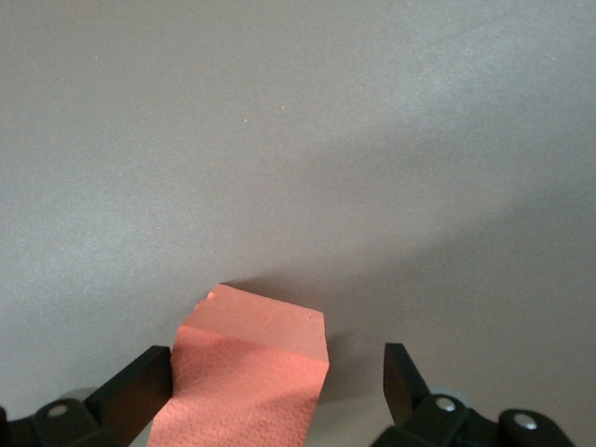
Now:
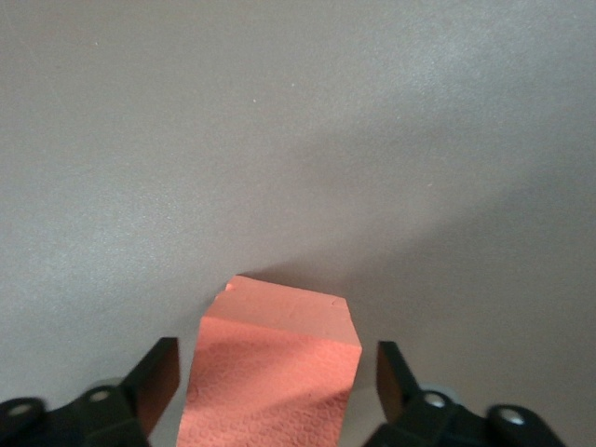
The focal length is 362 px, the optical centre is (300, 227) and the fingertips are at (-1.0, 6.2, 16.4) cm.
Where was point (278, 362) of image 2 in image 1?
[249, 372]
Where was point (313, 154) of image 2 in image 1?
[299, 174]
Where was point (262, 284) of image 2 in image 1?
[243, 294]
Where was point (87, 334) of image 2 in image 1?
[71, 336]
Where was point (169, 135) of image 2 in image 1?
[161, 149]
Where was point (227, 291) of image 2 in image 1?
[208, 299]
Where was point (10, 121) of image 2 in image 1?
[9, 127]
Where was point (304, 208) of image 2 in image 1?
[288, 225]
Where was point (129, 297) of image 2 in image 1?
[115, 302]
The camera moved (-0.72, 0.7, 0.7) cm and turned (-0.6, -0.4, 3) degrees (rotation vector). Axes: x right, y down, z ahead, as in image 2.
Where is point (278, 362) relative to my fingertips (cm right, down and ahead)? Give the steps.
In image 1: (249, 372)
Lens distortion: small
With the camera's turn undone = (249, 372) rotated by (0.6, 0.4, -3) degrees = (259, 370)
Parallax in x = 259 - 278 = -19 px
Pixels from centre = 259 - 300 = -41 px
Depth = (focal length * move right - pixels from centre * move ahead) / parallax = (362 * (-0.72) - (-41) * 0.7) / (-19) = (-260.64 - (-28.7)) / (-19) = -231.94 / (-19) = 12.2 cm
Right of the camera = (x - centre x) * depth / focal length = (278 - 300) * 12.2 / 362 = -0.7 cm
Down from the camera = (y - centre y) * depth / focal length = (362 - 227) * 12.2 / 362 = 4.5 cm
Offset = (right, down, depth) - fingertips = (-0.7, 4.5, 12.2) - (-1.0, 6.2, 16.4) = (0.3, -1.7, -4.2) cm
Between the fingers? no
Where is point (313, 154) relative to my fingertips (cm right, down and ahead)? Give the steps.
In image 1: (299, 174)
Lens distortion: small
With the camera's turn undone = (299, 174) rotated by (0.6, 0.4, -3) degrees = (299, 170)
Parallax in y = 170 - 154 = 16 px
Pixels from centre = 170 - 227 = -57 px
Depth = (focal length * move down - pixels from centre * move ahead) / parallax = (362 * 0.7 - (-57) * 0.7) / 16 = (253.4 - (-39.9)) / 16 = 293.3 / 16 = 18.3 cm
Right of the camera = (x - centre x) * depth / focal length = (313 - 300) * 18.3 / 362 = 0.7 cm
Down from the camera = (y - centre y) * depth / focal length = (154 - 227) * 18.3 / 362 = -3.7 cm
Offset = (right, down, depth) - fingertips = (0.7, -3.7, 18.3) - (-1.0, 6.2, 16.4) = (1.7, -9.9, 1.9) cm
Between the fingers? no
